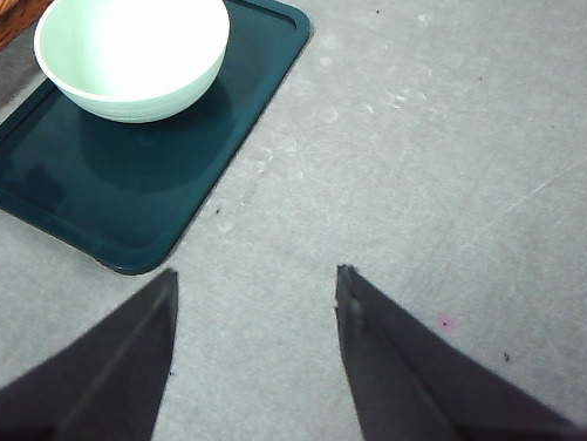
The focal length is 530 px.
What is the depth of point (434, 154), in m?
0.387
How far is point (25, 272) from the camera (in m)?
0.337
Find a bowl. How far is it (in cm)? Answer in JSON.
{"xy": [131, 41], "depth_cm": 42.0}
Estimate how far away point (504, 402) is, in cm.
7.1
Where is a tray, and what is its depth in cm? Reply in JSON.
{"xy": [116, 189], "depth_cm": 36.7}
